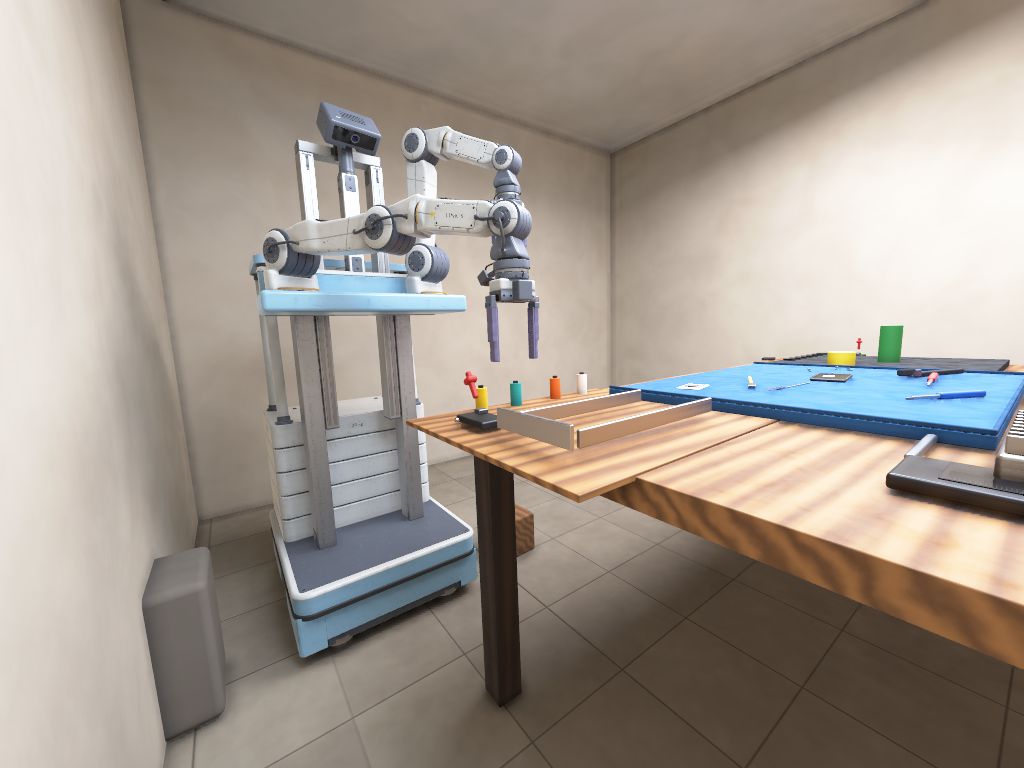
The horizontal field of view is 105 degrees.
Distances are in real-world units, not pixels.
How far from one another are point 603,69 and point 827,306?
1.914 m

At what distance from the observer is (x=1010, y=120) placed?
5.702 feet

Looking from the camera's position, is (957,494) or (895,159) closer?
(957,494)

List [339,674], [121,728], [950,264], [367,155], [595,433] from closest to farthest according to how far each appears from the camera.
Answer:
1. [595,433]
2. [121,728]
3. [339,674]
4. [367,155]
5. [950,264]

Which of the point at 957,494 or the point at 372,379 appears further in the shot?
the point at 372,379

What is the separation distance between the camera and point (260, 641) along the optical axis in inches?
46.28

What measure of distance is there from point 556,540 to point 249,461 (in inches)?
64.55

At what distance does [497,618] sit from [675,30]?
2744mm

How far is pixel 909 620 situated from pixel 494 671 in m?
0.884

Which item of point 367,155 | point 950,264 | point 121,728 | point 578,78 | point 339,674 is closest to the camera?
point 121,728

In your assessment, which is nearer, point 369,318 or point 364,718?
point 364,718

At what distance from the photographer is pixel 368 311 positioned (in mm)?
1055

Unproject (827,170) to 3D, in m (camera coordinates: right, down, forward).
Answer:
(1.805, -1.221, 2.264)

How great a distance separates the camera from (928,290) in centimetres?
199.3

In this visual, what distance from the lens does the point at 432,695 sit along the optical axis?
0.980 metres

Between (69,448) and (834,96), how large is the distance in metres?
3.391

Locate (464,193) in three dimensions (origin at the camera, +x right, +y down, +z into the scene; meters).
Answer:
(-0.320, -1.285, 2.669)

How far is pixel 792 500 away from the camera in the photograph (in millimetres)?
416

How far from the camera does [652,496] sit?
1.572ft

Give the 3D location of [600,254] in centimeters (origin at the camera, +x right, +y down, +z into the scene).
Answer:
(78.0, -114.1, 348.6)

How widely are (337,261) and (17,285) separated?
88.5 centimetres

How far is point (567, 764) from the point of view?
0.814 metres

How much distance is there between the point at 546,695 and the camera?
96.9cm
